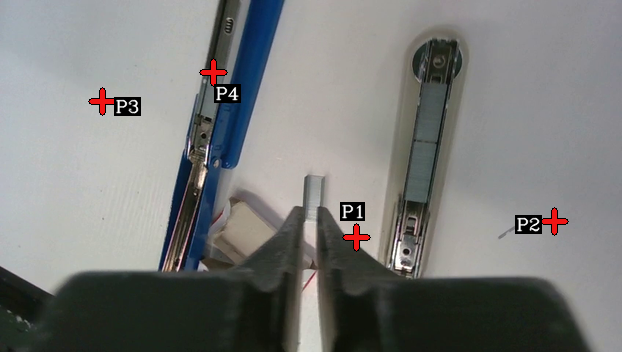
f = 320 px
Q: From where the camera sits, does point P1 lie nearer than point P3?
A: Yes
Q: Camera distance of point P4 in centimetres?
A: Approximately 19.6 cm
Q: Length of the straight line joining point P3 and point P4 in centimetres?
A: Approximately 12.3 cm
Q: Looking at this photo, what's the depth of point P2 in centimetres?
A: Approximately 18.8 cm
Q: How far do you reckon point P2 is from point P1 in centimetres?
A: Approximately 12.0 cm
